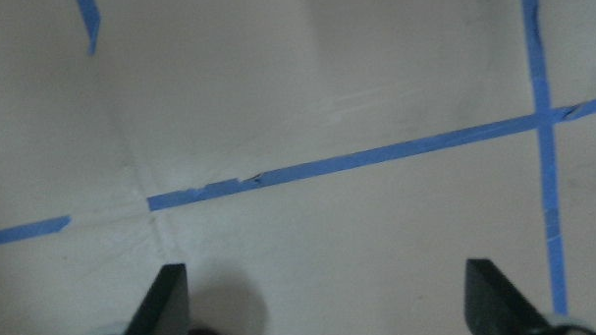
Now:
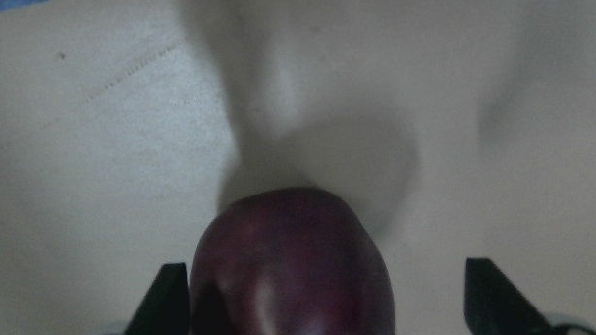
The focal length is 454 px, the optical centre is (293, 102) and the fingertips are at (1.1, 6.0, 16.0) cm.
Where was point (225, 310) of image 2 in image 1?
out of view
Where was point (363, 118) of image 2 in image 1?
[230, 287]
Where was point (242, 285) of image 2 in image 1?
out of view
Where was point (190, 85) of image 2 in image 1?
[134, 271]
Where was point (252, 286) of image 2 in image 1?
out of view
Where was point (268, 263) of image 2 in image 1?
out of view
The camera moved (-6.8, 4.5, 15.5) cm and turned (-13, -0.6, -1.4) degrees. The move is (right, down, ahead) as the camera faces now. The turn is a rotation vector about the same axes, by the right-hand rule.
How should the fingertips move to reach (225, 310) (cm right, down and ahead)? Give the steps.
Match in image 1: out of view, so can't triangulate
Estimated depth ≈ 14.3 cm
Right of the camera = (x - centre x) * depth / focal length = (225 - 293) * 14.3 / 454 = -2.1 cm
Down from the camera = (y - centre y) * depth / focal length = (310 - 102) * 14.3 / 454 = 6.6 cm
From the fingertips = (right, down, depth) - fingertips = (-2.1, 6.6, 14.3) - (1.1, 6.0, 16.0) = (-3.2, 0.6, -1.7) cm
Would closing now pinch that exact spot? maybe
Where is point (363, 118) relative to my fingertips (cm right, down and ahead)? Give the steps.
Match in image 1: (230, 287)
Lens distortion: small
Without the rotation = (230, 287) rotated by (13, 0.6, 1.4) degrees = (236, 174)
Parallax in x = 236 - 363 = -127 px
Pixels from centre = 236 - 293 = -57 px
Depth = (focal length * move right - pixels from centre * move ahead) / parallax = (454 * (-6.8) - (-57) * 15.5) / (-127) = (-3087.2 - (-883.5)) / (-127) = -2203.7 / (-127) = 17.4 cm
Right of the camera = (x - centre x) * depth / focal length = (363 - 293) * 17.4 / 454 = 2.7 cm
Down from the camera = (y - centre y) * depth / focal length = (118 - 102) * 17.4 / 454 = 0.6 cm
From the fingertips = (right, down, depth) - fingertips = (2.7, 0.6, 17.4) - (1.1, 6.0, 16.0) = (1.6, -5.4, 1.4) cm
Would closing now pinch that exact spot? no
